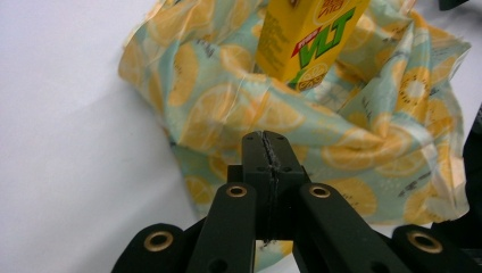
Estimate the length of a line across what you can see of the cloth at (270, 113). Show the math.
Actual size ≈ 23.3 cm
Edge pixels: (157, 113), (460, 113)
Apparent size = 460 − 157 = 303 px
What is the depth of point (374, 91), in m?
0.155
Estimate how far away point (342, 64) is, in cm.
27.0
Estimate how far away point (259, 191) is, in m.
0.079
